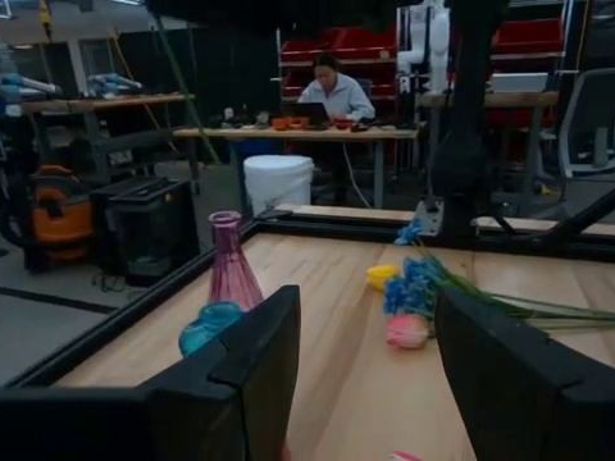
Of the spot at (568, 101) and the spot at (392, 144), the one sitting further away is the spot at (392, 144).
The spot at (9, 361) and the spot at (392, 144) are 8.9 feet apart.
From the viewpoint of this photo, the spot at (9, 361) is 6.1 feet away.
In this photo, of the spot at (546, 441) and the spot at (388, 174), the more distant one is the spot at (388, 174).
From where the picture was taken, the spot at (37, 174) is about 9.0 feet away.
Measured from the camera, the spot at (168, 316) is 1.8 feet away.
